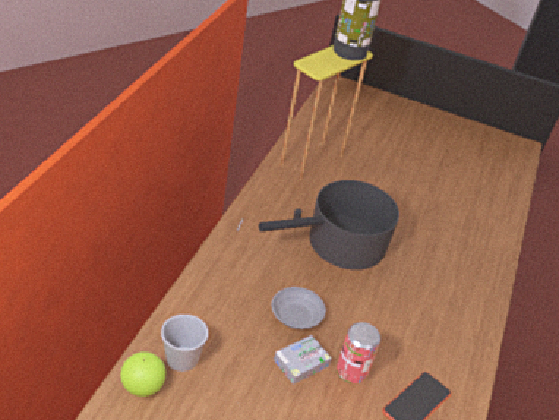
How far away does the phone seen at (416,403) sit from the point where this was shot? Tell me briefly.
Roughly 145 centimetres from the viewpoint.
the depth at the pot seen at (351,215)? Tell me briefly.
I'd say 187 centimetres.
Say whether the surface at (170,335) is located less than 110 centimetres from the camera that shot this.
no
